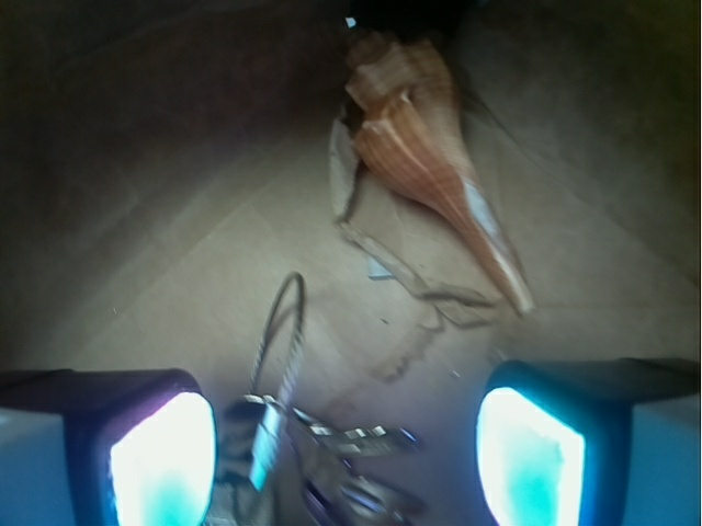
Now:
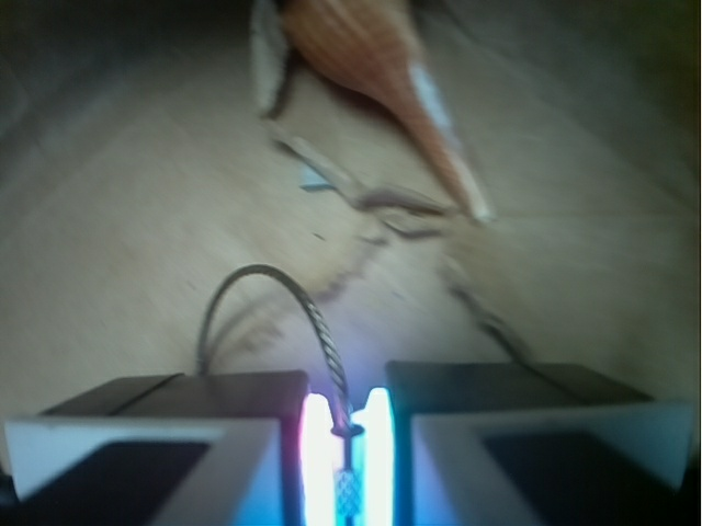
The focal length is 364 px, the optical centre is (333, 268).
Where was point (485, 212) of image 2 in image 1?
[529, 305]
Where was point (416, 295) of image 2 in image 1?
[468, 376]
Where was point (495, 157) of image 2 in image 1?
[539, 252]
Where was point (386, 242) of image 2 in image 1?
[443, 330]
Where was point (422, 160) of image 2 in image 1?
[475, 256]
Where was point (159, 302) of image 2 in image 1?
[252, 375]
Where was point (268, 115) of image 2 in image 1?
[342, 220]
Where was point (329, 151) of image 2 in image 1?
[394, 247]
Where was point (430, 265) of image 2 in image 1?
[481, 350]
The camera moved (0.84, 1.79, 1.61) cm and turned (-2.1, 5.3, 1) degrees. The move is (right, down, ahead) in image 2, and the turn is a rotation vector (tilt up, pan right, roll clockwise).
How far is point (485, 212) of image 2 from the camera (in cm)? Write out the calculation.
Match in image 1: (529, 305)
Lens distortion: small
Corrected for the turn = (529, 305) rotated by (2.1, -5.3, -1) degrees = (488, 287)
Parallax in y = 287 - 212 = 75 px
Pixels from centre = 287 - 268 = 19 px
Depth = (focal length * move down - pixels from centre * move ahead) / parallax = (364 * 1.79 - 19 * 1.61) / 75 = (651.56 - 30.59) / 75 = 620.97 / 75 = 8.3 cm
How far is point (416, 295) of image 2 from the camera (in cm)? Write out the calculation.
Match in image 1: (468, 376)
Lens distortion: small
Corrected for the turn = (468, 376) rotated by (2.1, -5.3, -1) degrees = (431, 357)
Parallax in y = 357 - 295 = 62 px
Pixels from centre = 357 - 268 = 89 px
Depth = (focal length * move down - pixels from centre * move ahead) / parallax = (364 * 1.79 - 89 * 1.61) / 62 = (651.56 - 143.29) / 62 = 508.27 / 62 = 8.2 cm
